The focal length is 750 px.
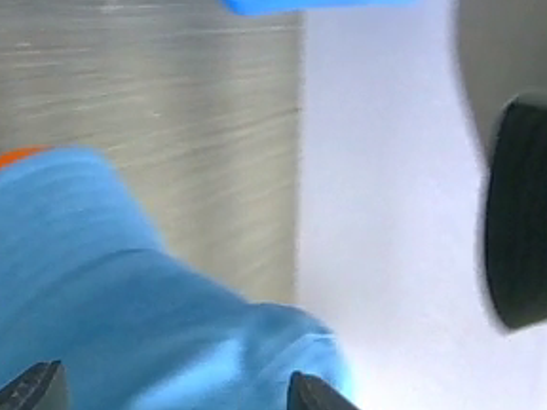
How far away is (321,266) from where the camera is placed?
2.949 feet

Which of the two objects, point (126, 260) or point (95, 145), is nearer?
point (126, 260)

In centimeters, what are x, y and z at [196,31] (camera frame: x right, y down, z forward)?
(-6.2, -13.6, 60.4)

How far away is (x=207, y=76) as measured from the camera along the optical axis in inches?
24.68

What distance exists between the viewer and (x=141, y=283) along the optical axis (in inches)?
10.34

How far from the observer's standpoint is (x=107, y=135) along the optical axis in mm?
509

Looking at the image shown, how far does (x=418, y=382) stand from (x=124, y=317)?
0.708 meters

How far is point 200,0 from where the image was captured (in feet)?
1.987

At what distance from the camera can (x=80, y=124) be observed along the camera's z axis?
1.581 ft

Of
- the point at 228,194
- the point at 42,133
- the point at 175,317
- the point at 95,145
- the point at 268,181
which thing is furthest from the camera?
the point at 268,181

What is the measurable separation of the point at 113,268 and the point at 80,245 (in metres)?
0.015

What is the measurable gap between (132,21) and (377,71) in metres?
0.362

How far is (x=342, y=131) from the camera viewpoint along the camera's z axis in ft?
2.783

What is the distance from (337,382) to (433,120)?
594 millimetres

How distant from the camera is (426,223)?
2.754 feet

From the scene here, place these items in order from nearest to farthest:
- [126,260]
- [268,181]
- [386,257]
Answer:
1. [126,260]
2. [268,181]
3. [386,257]

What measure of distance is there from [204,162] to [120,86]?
13.4 centimetres

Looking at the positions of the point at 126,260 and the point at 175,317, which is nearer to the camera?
the point at 175,317

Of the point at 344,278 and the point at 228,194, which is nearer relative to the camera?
the point at 228,194

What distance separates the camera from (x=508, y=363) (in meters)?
0.840

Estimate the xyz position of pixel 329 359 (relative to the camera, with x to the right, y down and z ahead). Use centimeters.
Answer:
(1.9, 5.3, 25.1)

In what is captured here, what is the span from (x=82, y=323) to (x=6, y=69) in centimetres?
23.1

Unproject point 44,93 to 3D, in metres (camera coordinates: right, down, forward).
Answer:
(-0.140, -0.068, 0.449)
